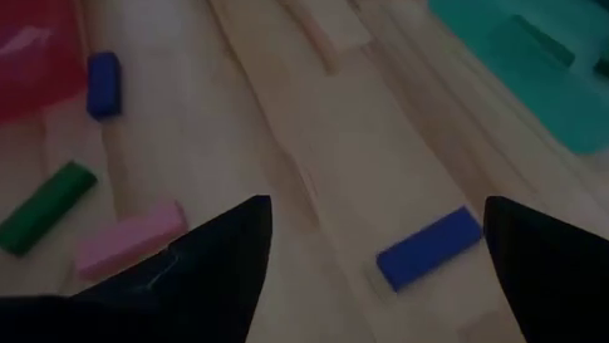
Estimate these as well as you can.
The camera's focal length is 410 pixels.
Operator: Jaw opening for the blue block, in meters? Tell me briefly.
Robot: Measured across, the blue block comes to 0.027 meters.
Operator: Longest visible extent of the blue block, in meters? Tell me briefly.
Robot: A ruler laid along the blue block would read about 0.077 meters.
